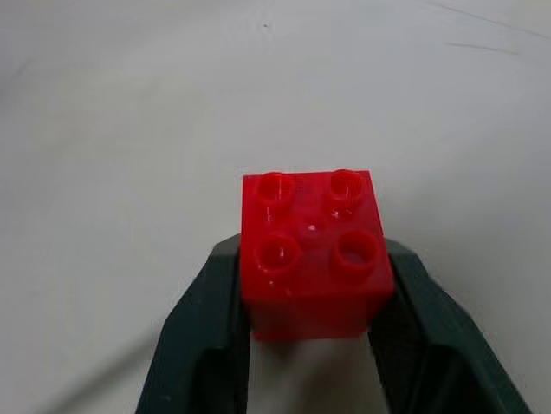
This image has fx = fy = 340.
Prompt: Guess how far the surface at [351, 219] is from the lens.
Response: About 7.4 centimetres

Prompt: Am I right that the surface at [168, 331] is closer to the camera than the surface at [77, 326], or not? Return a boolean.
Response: True

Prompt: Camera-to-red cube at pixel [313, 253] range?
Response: About 7.0 centimetres

